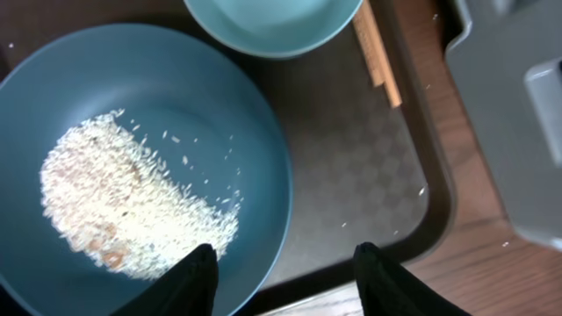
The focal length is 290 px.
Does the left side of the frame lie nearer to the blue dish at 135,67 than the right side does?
yes
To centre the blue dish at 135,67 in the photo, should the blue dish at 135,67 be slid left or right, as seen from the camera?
right
